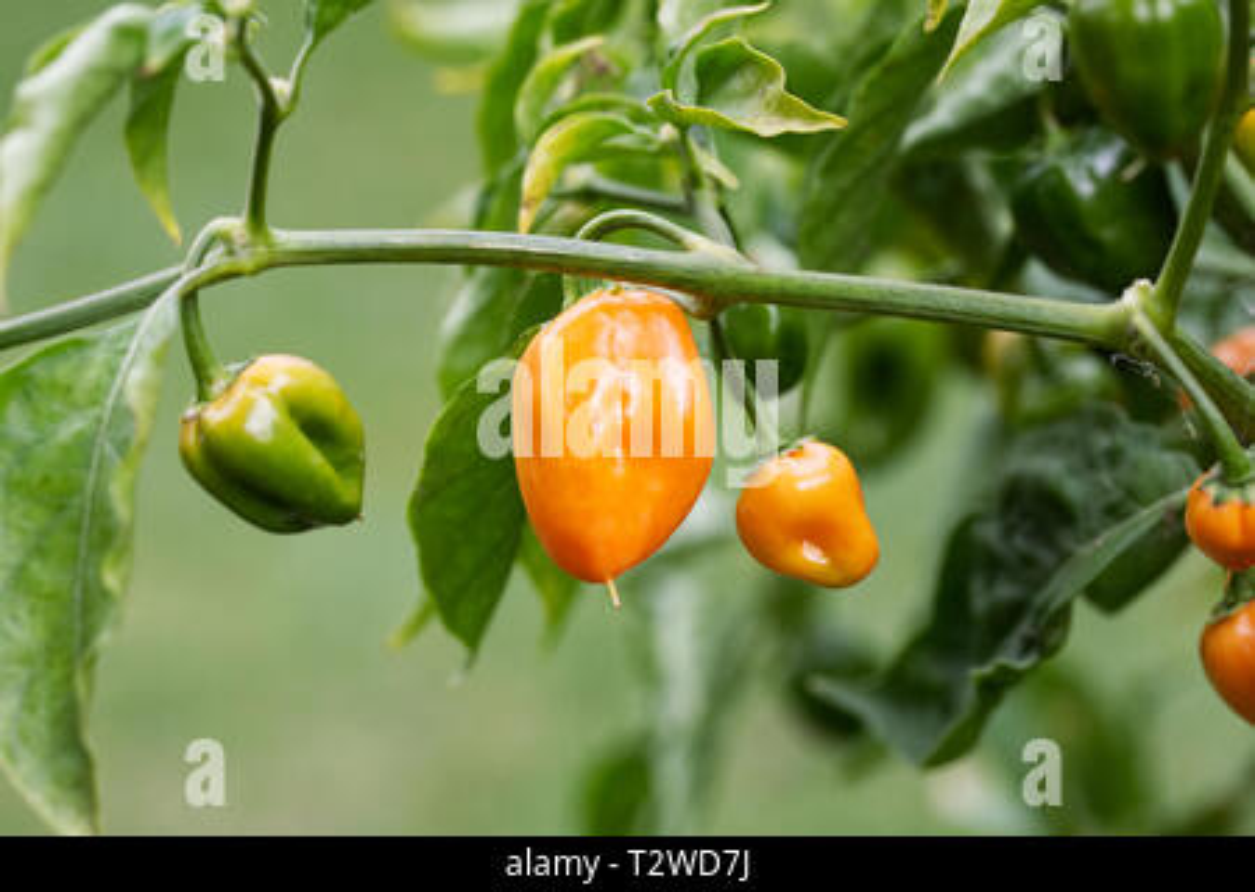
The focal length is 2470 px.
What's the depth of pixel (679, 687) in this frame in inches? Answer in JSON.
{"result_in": 23.8}
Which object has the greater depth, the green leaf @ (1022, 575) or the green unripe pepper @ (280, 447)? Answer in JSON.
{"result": "green leaf"}
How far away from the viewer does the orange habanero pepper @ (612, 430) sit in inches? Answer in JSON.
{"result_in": 13.9}
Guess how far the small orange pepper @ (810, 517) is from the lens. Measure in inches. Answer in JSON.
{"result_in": 14.6}
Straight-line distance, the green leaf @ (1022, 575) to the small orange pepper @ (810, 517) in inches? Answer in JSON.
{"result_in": 3.6}
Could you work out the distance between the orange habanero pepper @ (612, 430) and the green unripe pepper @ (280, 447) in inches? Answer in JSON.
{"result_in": 2.0}
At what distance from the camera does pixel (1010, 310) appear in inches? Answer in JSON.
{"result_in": 14.2}
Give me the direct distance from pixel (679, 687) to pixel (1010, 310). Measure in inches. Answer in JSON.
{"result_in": 10.2}
